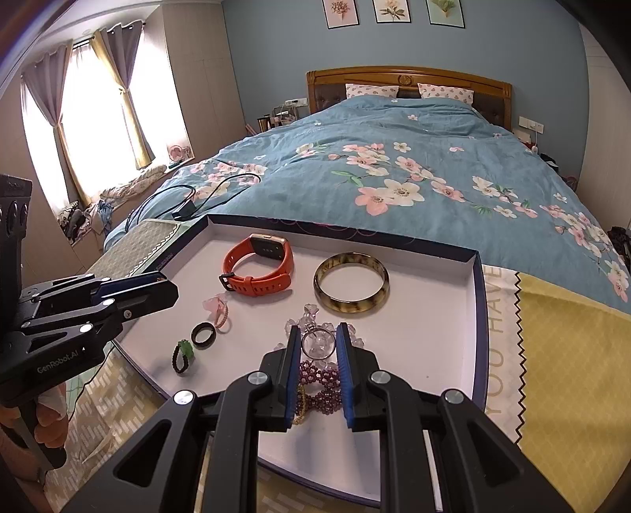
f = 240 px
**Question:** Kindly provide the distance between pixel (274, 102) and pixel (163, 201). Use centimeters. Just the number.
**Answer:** 210.1

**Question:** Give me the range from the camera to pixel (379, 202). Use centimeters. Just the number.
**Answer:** 40.8

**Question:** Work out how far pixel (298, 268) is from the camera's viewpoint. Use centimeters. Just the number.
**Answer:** 22.2

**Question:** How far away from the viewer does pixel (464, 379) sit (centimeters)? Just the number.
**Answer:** 12.5

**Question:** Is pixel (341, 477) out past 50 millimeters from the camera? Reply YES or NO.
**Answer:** YES.

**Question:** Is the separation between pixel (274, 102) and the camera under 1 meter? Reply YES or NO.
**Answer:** NO.

